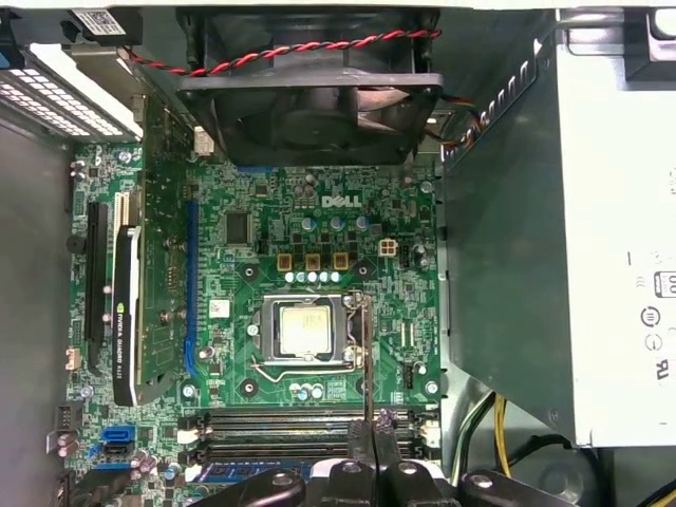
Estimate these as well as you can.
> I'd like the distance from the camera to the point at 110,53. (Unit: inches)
Approximately 6.9 in.
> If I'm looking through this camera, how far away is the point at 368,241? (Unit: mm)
Around 280 mm.
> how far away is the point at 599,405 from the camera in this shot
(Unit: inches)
It's roughly 5.3 in from the lens.
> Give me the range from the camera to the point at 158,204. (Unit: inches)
The camera is 8.8 in from the point at 158,204.
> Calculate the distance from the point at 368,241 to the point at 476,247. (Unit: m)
Straight line: 0.077 m.
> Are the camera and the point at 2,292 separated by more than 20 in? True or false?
false
